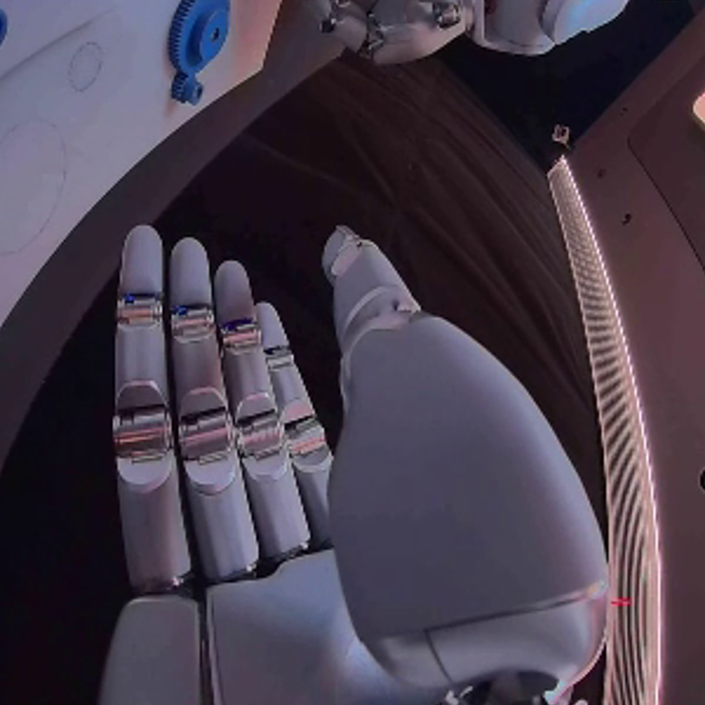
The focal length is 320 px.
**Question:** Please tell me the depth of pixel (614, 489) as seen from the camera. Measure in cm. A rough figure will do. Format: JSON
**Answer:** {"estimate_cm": 121}

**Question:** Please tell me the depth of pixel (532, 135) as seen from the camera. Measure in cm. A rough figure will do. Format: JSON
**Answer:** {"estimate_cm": 233}

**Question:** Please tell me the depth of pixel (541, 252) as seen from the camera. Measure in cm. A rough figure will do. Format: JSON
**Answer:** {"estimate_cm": 165}

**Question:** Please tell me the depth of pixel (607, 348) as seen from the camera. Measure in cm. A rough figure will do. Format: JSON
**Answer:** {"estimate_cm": 158}

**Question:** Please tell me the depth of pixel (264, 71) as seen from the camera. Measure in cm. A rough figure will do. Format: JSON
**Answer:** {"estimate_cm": 36}

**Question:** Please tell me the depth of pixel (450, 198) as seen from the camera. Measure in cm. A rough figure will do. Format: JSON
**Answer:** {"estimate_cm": 115}

